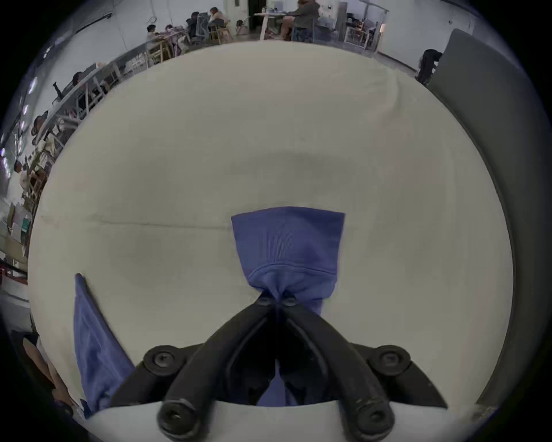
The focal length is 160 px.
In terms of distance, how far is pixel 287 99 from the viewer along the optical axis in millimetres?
216

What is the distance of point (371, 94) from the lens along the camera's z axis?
22.4 cm

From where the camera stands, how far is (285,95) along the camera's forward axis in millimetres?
216
